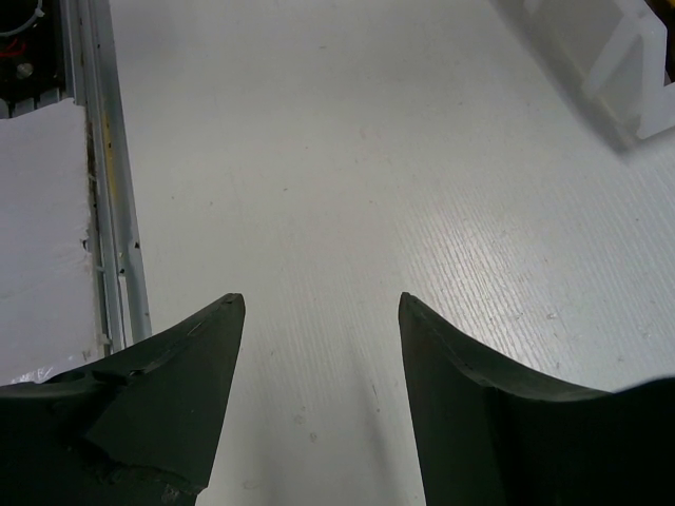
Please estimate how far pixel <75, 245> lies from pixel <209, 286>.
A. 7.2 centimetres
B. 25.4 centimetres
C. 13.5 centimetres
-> C
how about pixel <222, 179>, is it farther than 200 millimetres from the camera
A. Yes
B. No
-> A
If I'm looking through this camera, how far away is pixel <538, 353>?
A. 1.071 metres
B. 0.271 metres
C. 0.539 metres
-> B
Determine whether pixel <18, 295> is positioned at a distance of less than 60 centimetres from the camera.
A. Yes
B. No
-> A
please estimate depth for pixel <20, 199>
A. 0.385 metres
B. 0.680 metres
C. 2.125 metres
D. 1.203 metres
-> A
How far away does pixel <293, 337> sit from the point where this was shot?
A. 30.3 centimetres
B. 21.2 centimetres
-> A
